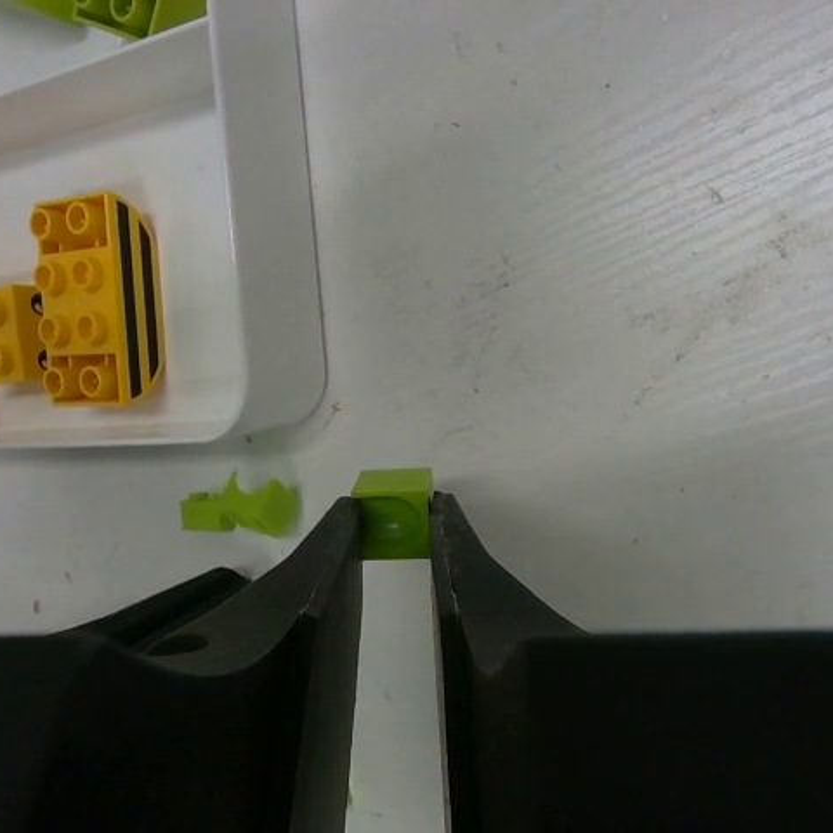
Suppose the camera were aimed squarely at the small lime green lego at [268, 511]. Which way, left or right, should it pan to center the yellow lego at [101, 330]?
left
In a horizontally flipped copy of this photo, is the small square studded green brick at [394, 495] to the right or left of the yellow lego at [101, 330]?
left
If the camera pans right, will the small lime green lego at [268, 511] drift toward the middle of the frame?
no
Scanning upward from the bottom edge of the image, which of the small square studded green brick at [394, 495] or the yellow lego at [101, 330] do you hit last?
the yellow lego
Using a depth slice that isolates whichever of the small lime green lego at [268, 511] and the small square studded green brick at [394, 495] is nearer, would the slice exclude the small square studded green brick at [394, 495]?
no
